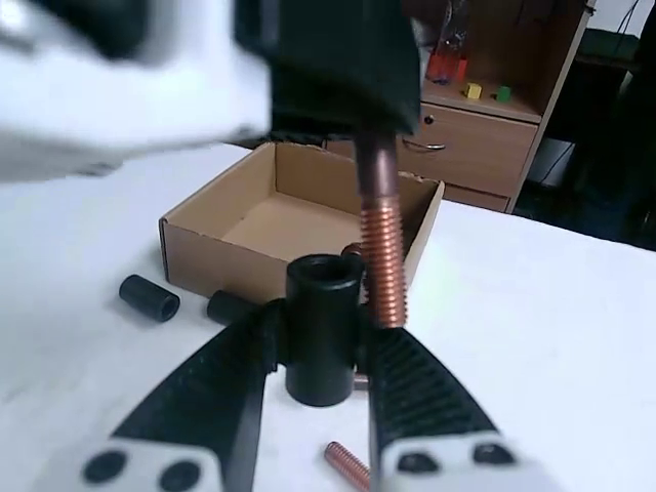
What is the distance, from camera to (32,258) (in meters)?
0.328

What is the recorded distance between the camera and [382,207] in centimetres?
11.5

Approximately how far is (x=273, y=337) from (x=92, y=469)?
0.178 feet

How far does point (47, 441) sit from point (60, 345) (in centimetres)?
6.3

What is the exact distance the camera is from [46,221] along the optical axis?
14.37 inches

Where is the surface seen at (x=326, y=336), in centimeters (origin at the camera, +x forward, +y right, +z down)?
(12.3, -0.3, 2.4)

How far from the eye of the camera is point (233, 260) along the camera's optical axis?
0.929ft

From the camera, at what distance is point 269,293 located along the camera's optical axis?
28.8 cm

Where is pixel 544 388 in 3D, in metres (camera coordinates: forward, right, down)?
(0.285, 0.128, 0.088)

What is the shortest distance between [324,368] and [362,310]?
0.063 ft

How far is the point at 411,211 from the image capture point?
0.432m

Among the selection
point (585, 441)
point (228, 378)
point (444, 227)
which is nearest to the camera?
point (228, 378)

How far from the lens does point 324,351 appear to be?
12.5 centimetres

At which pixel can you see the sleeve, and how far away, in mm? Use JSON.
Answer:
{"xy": [324, 308], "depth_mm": 119}

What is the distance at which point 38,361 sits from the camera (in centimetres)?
26.0

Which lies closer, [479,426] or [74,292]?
[479,426]

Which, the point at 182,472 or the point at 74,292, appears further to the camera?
the point at 74,292

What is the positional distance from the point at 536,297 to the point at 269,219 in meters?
0.228
